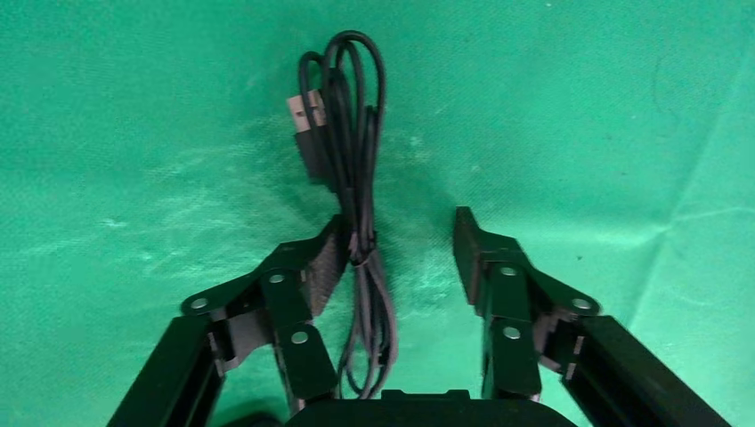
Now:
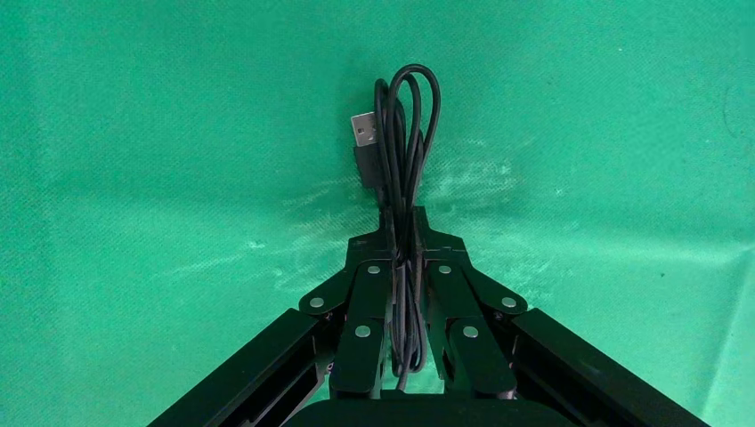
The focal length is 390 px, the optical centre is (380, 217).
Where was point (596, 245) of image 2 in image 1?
[513, 226]
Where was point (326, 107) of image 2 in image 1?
[192, 56]
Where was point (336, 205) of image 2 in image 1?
[212, 178]
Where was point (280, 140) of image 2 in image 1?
[133, 95]
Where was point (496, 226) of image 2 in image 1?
[404, 204]
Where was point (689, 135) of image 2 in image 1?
[616, 110]
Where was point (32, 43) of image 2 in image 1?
out of view
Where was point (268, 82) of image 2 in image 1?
[110, 19]
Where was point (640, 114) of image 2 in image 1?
[566, 83]
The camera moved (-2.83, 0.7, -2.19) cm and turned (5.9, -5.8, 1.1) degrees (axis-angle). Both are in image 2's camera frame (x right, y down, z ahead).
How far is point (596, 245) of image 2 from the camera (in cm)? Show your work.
Match in image 1: (513, 226)
Lens distortion: small
Corrected for the turn = (513, 226) rotated by (-5.9, 5.8, -1.1) degrees = (561, 265)
Parallax in x = 561 - 596 = -35 px
Pixels from centre = 561 - 380 = 181 px
Depth = (focal length * move right - pixels from centre * move ahead) / parallax = (390 * (-2.83) - 181 * (-2.19)) / (-35) = (-1103.7 - (-396.39)) / (-35) = -707.31 / (-35) = 20.2 cm
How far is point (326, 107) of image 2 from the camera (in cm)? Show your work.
Match in image 1: (192, 56)
Lens distortion: small
Corrected for the turn = (192, 56) rotated by (-5.9, 5.8, -1.1) degrees = (242, 110)
Parallax in x = 242 - 326 = -84 px
Pixels from centre = 242 - 380 = -138 px
Depth = (focal length * move right - pixels from centre * move ahead) / parallax = (390 * (-2.83) - (-138) * (-2.19)) / (-84) = (-1103.7 - 302.22) / (-84) = -1405.92 / (-84) = 16.7 cm
